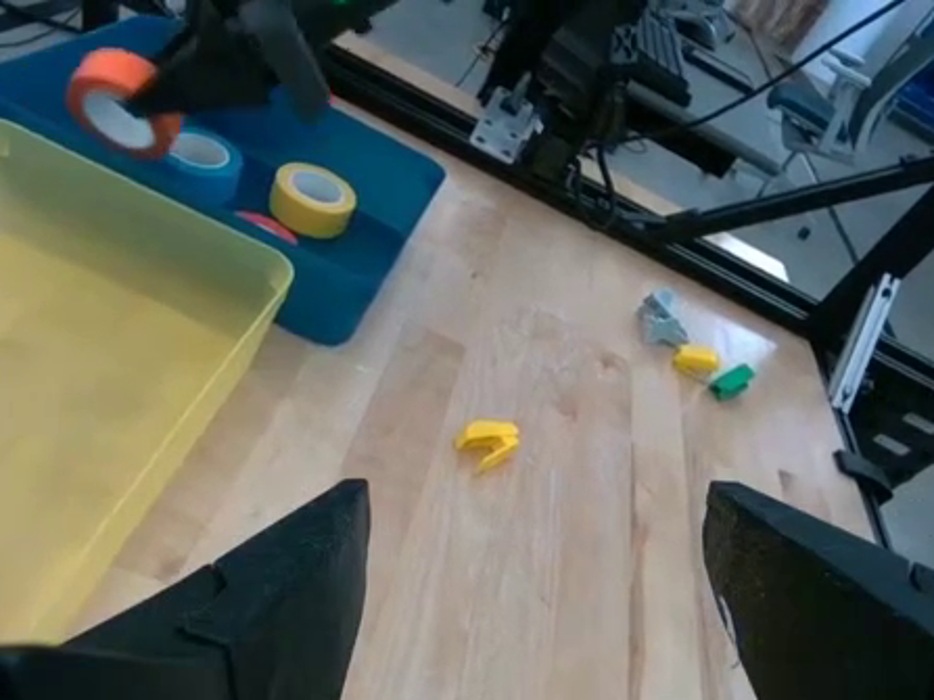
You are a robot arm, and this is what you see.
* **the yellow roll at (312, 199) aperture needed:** 6cm
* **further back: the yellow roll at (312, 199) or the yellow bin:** the yellow roll
